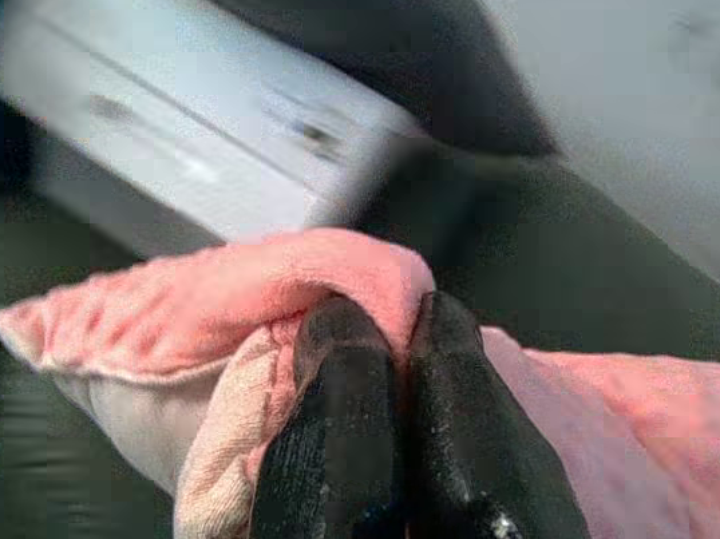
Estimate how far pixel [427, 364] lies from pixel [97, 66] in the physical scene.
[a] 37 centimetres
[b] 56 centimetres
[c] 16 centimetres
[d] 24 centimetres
[b] 56 centimetres
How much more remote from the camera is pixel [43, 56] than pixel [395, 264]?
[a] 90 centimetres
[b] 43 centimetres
[b] 43 centimetres
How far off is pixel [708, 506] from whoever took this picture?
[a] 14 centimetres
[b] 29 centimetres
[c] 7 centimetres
[a] 14 centimetres
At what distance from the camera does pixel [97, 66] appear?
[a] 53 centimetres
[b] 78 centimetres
[a] 53 centimetres
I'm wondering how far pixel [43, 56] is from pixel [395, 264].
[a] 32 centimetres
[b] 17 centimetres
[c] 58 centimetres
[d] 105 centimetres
[c] 58 centimetres
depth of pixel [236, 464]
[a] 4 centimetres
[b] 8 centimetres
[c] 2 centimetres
[b] 8 centimetres
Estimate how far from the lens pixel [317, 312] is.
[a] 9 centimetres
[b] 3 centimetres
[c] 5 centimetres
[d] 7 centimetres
[a] 9 centimetres
